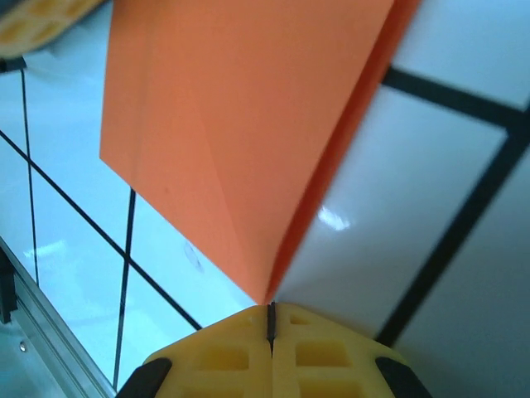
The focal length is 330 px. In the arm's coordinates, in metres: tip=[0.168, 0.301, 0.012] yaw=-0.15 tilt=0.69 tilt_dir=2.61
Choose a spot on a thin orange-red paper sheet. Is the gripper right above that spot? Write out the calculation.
Thin orange-red paper sheet: at (238, 99)
Where the gripper would land: (278, 318)
Gap right in the picture ≈ -0.010 m
Gap up in the picture ≈ 0.061 m
Picture right, in the arm's axes = (cos(yaw), sin(yaw)) = (cos(-0.15), sin(-0.15)) = (0.989, -0.149)
Picture up, in the arm's axes = (-sin(yaw), cos(yaw)) = (0.149, 0.989)
Move = gap right × picture right + gap up × picture up = -0.010 × (0.989, -0.149) + 0.061 × (0.149, 0.989) = (-0.001, 0.062) m
Target = tip + move = (0.168, 0.301) + (-0.001, 0.062) = (0.167, 0.363) m
Distance to move = √((-0.001)² + 0.062²) = 0.062 m
Lined up (within 0.02 m)? 0.062 ≥ 0.02, so no
